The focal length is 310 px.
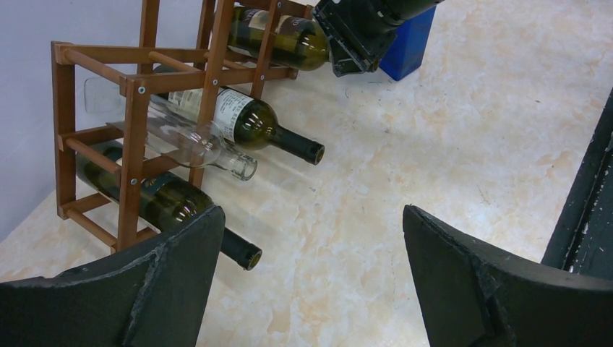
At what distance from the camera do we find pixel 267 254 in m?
0.448

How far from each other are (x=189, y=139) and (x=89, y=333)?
1.053 ft

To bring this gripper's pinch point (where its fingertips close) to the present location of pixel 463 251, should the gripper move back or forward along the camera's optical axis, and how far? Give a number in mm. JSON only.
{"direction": "back", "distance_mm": 59}

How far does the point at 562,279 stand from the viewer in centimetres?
6.7

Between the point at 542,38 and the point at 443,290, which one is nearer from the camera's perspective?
the point at 443,290

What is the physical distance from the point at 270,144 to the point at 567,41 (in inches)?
21.55

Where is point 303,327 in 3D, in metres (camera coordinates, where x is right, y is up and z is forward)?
(-0.011, -0.199, 0.401)

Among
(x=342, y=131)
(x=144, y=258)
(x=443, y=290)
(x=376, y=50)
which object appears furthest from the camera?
(x=342, y=131)

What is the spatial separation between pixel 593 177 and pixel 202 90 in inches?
21.88

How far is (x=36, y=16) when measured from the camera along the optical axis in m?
0.424

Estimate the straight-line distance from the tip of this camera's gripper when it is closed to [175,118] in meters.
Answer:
0.281

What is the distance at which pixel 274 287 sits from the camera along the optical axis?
0.427m

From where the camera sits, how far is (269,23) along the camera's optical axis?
443 millimetres

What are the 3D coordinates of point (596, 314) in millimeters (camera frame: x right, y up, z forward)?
(46, -23, 50)

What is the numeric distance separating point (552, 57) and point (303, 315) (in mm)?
586

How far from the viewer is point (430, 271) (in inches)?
4.50

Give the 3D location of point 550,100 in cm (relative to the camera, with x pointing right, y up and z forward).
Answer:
(38.3, 11.7, 49.5)

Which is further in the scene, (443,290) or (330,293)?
(330,293)

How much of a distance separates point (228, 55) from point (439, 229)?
0.519 m

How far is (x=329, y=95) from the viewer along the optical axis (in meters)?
0.555

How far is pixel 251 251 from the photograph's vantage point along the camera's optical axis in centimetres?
36.7

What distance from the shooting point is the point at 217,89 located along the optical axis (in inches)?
15.74

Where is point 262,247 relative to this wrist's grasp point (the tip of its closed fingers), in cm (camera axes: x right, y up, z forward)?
(-7.1, -8.8, 30.4)

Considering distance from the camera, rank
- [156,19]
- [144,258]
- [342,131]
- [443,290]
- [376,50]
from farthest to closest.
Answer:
[342,131]
[156,19]
[376,50]
[443,290]
[144,258]

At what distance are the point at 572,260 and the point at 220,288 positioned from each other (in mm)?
466

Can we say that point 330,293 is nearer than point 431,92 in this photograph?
Yes

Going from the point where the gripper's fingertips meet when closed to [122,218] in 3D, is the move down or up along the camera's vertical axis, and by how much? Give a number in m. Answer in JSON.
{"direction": "down", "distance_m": 0.033}
